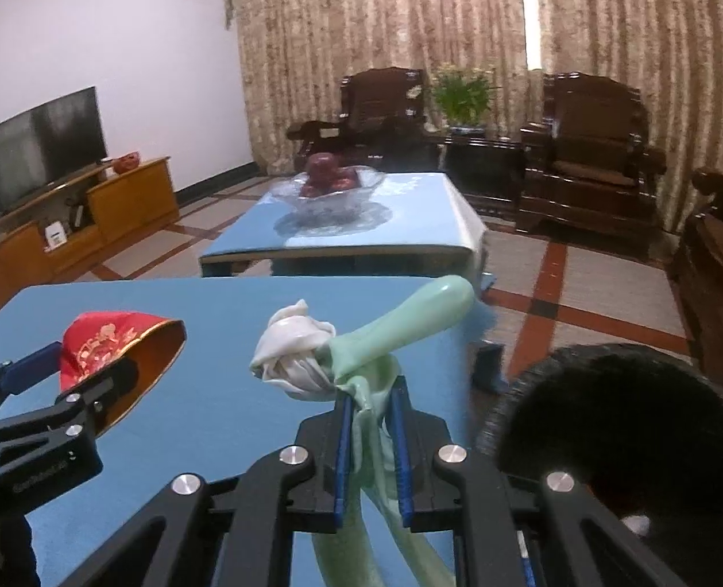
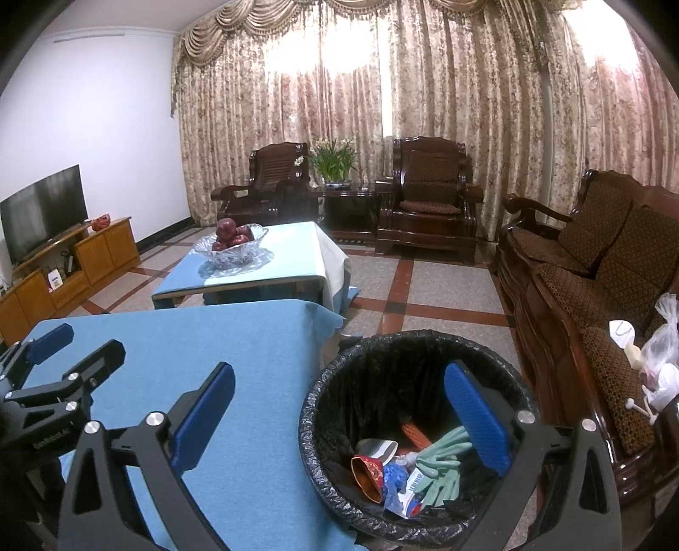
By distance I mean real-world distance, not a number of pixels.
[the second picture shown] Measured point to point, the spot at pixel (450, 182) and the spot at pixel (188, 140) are 146.4 inches apart.
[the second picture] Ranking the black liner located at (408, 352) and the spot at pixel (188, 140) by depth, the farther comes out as the spot at pixel (188, 140).
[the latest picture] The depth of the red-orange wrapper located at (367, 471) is 14.3 inches.
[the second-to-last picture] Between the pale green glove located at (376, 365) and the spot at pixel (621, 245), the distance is 82.0 inches.
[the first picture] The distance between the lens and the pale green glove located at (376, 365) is 4.9 inches.
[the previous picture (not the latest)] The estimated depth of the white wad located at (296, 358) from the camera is 5.1 inches.
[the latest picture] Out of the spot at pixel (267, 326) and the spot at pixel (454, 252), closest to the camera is the spot at pixel (267, 326).
